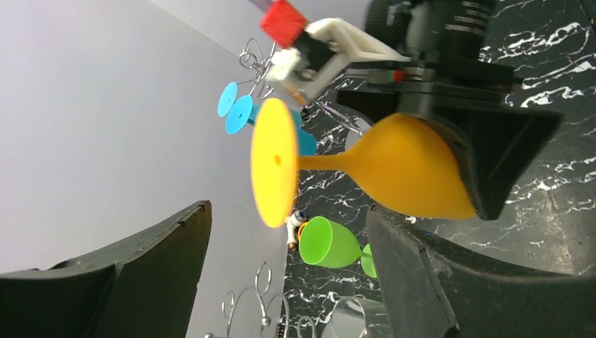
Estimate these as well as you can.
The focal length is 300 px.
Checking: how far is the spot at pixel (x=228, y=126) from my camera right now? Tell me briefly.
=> The spot at pixel (x=228, y=126) sits about 54.3 centimeters away.
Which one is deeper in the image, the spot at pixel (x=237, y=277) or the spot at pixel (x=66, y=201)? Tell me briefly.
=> The more distant is the spot at pixel (x=237, y=277).
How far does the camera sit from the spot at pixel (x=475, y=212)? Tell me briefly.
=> Estimated at 21.5 centimeters.
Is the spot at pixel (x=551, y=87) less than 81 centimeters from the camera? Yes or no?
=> Yes
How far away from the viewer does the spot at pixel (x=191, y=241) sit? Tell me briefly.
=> Depth: 12.1 centimeters.
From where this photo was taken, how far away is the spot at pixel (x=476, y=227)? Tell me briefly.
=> About 47.9 centimeters.
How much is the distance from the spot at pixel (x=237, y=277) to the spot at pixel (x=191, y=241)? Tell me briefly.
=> 66.8 centimeters
